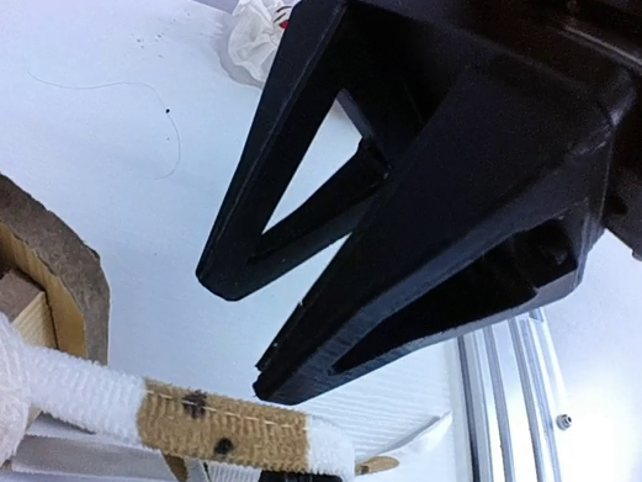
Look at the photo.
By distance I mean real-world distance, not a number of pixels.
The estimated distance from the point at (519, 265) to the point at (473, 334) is 7.4 inches.
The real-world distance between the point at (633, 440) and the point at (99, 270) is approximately 15.9 inches.
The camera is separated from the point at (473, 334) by 10.2 inches.
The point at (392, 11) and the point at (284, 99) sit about 1.2 inches from each other.
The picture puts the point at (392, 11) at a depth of 2.9 inches.
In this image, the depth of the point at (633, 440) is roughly 10.4 inches.
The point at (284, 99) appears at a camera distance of 3.5 inches.
